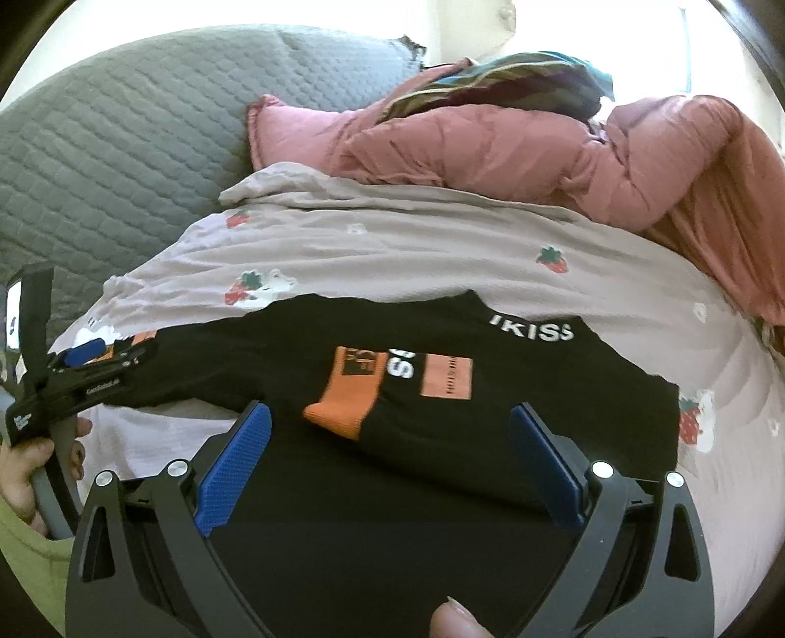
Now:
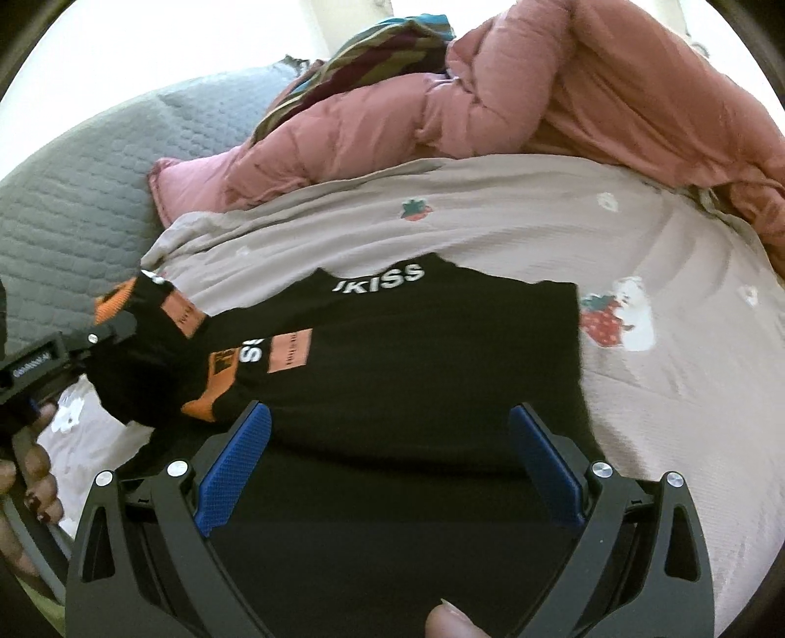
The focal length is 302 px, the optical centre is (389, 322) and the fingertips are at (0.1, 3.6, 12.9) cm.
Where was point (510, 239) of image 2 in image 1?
[634, 324]
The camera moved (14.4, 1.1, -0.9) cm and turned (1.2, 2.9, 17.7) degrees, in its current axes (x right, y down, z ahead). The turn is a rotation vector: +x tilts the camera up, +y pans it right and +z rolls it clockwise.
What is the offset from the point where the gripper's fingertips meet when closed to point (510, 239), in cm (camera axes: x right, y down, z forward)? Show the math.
Same point in image 1: (634, 324)
Lens distortion: too large to triangulate
Depth by eye ≈ 31.1 cm
Right of the camera ≈ 13.5 cm
Down from the camera ≈ -9.4 cm
Offset = (right, down, depth) - fingertips = (13.5, -9.4, 31.1) - (0.1, 3.6, 12.9) = (13.4, -13.0, 18.2) cm
Is that point where the fingertips would close? no
